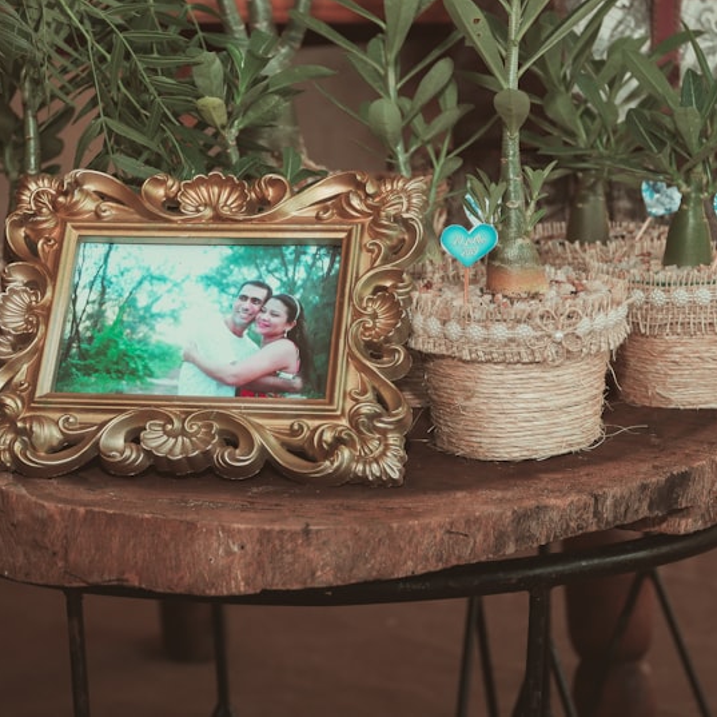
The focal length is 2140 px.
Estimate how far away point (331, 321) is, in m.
1.152
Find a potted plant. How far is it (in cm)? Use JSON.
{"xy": [518, 305], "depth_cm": 115.3}
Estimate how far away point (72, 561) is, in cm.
110.2
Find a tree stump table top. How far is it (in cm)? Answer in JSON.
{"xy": [346, 516], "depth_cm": 108.8}
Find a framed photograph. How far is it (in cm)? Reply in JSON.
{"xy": [204, 330], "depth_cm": 116.2}
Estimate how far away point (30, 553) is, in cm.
111.6
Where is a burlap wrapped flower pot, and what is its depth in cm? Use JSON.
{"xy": [518, 366], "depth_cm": 115.2}
